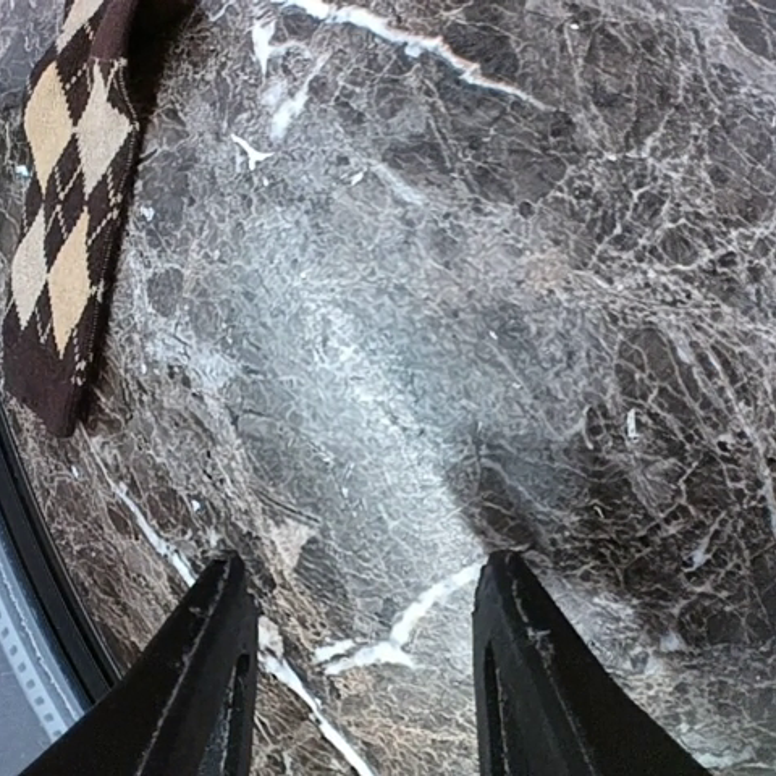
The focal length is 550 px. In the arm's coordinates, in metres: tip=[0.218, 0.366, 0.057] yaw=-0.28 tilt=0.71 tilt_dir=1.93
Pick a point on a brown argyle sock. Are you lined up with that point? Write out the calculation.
Brown argyle sock: pixel (81, 125)
Going straight down, the gripper lands at: (464, 512)
Gap right in the image ≈ -0.144 m
Gap up in the image ≈ 0.125 m
Image right, in the arm's axes = (cos(yaw), sin(yaw)) = (cos(-0.28), sin(-0.28)) = (0.961, -0.276)
Image up, in the arm's axes = (-sin(yaw), cos(yaw)) = (0.276, 0.961)
Move = gap right * image right + gap up * image up = -0.144 * (0.961, -0.276) + 0.125 * (0.276, 0.961) = (-0.104, 0.160) m
Target = tip + move = (0.218, 0.366) + (-0.104, 0.160) = (0.114, 0.526) m
Distance to move = sqrt((-0.104)^2 + 0.160^2) = 0.191 m
Lined up (within 0.02 m)? 0.191 >= 0.02, so no
